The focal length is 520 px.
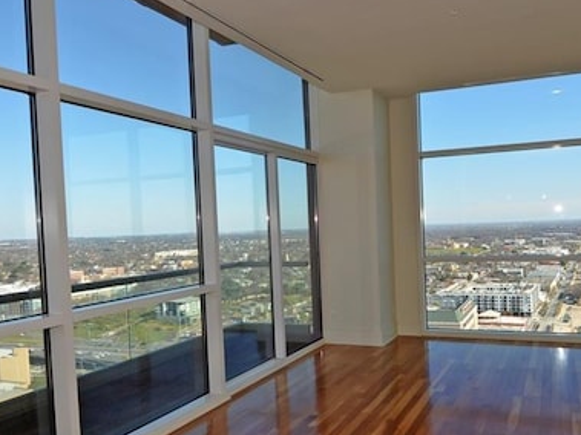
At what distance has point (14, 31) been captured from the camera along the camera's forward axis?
302 cm

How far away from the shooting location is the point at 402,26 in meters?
4.02

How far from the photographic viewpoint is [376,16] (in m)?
3.82

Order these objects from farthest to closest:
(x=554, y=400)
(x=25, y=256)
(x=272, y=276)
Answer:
1. (x=272, y=276)
2. (x=554, y=400)
3. (x=25, y=256)

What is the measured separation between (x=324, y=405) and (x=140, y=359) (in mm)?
1418

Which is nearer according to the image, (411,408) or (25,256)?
(25,256)

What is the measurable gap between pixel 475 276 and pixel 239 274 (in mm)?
2977

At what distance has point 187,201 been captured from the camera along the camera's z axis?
13.8 ft

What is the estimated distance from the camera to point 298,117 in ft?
19.7

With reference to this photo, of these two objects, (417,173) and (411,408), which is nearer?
(411,408)

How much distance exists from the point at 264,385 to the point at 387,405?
1.24m

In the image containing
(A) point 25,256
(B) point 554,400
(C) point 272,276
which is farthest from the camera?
(C) point 272,276

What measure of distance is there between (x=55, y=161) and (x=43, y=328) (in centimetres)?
92

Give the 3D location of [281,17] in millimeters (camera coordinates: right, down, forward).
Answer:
(-52, -1469, 3902)

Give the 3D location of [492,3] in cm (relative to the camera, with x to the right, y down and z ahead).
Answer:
(143, -151, 356)

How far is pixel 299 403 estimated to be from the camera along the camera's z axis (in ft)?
13.5

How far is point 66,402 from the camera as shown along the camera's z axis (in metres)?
3.09

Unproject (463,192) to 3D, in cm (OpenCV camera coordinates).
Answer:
(212, -31, 615)

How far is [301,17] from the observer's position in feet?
12.8

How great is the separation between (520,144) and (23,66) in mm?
4956

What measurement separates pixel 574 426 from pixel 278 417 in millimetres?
2075

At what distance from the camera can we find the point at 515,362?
485 cm

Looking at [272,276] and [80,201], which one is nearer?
[80,201]
